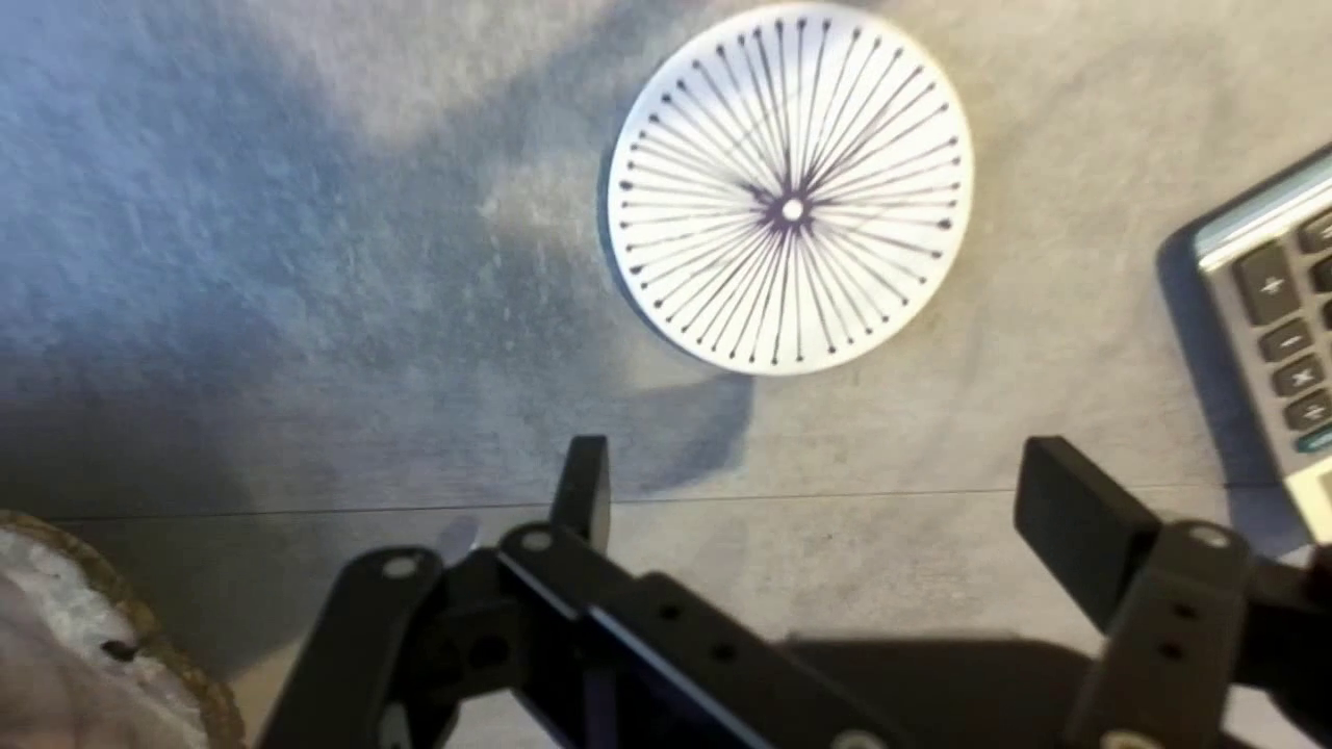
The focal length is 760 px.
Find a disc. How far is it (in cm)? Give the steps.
Pixel: (792, 259)
Edge pixels: (607, 179), (970, 197)
Size in pixels = √((970 − 607)² + (197 − 179)²) = 363 px
Actual size ≈ 10.4 cm
Distance from the camera = focal length × actual size ÷ size in pixels = 760 × 10.4 ÷ 363 = 21.8 cm
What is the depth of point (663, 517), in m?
0.270
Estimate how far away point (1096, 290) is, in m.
0.239
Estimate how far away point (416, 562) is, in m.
0.109
